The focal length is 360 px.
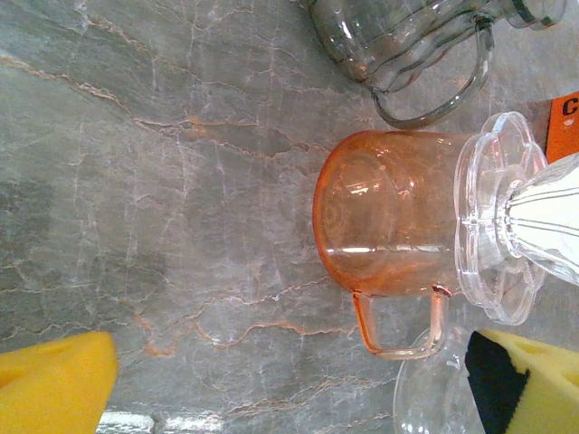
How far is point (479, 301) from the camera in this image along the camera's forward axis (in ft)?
0.474

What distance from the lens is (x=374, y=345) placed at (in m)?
0.183

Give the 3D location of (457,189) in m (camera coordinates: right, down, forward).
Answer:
(0.068, -0.011, 0.140)

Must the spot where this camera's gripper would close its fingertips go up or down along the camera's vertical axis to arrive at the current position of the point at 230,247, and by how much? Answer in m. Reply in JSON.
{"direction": "up", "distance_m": 0.020}

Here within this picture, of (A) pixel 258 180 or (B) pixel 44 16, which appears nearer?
(B) pixel 44 16

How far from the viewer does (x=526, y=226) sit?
144 mm

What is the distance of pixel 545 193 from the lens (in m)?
0.138

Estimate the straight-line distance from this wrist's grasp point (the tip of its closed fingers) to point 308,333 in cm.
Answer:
12.1

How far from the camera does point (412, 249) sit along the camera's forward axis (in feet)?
0.537

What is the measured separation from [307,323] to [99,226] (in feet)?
0.409

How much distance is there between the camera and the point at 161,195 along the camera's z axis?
157 millimetres

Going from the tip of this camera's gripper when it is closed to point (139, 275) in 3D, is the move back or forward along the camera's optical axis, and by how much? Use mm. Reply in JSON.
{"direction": "forward", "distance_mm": 57}

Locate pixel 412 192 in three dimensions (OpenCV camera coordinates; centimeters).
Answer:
(5.9, -1.2, 16.4)

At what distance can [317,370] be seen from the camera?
0.215m

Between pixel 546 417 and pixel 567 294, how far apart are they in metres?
0.600

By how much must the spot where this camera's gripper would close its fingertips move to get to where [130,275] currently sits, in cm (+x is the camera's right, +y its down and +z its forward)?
(-6.6, -1.1, 5.5)

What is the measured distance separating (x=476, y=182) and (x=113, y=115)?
0.481 feet

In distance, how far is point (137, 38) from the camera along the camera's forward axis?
15.0cm

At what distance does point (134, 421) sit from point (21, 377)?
10.0 cm

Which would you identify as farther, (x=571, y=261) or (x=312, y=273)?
(x=312, y=273)

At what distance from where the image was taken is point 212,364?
17.2 centimetres

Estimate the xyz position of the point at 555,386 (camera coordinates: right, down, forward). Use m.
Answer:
(0.049, 0.030, 0.063)

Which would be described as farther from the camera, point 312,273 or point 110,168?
point 312,273

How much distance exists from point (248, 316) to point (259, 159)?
82mm

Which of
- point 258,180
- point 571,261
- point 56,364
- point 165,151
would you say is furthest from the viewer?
point 258,180

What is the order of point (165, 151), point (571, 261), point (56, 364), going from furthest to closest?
point (165, 151), point (571, 261), point (56, 364)

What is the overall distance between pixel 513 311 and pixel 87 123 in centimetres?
19.9
